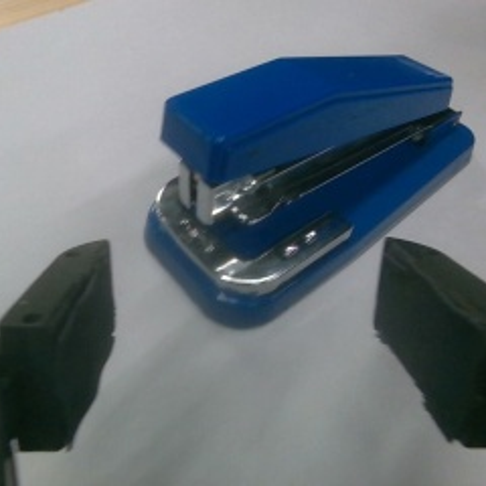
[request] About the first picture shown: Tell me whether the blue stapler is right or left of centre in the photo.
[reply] Right
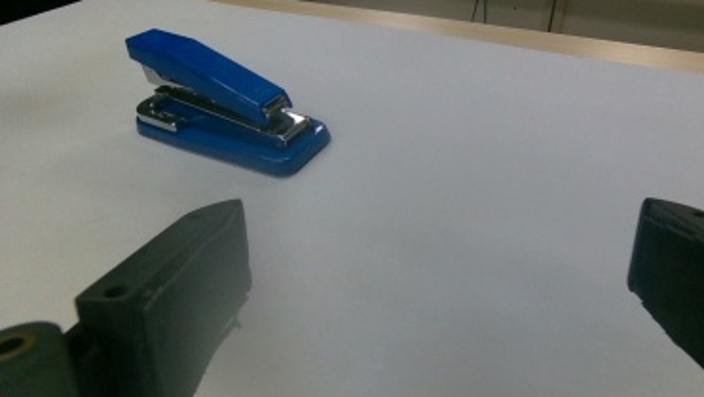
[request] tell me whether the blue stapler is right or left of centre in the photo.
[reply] Left
